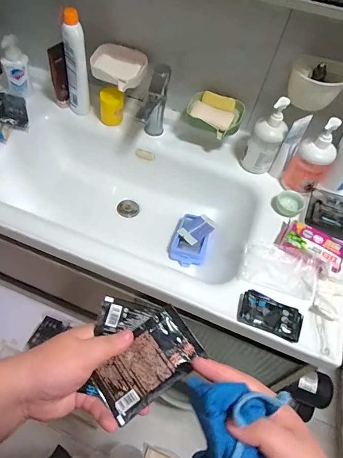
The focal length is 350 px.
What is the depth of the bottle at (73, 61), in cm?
88.2
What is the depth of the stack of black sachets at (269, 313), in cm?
63.6
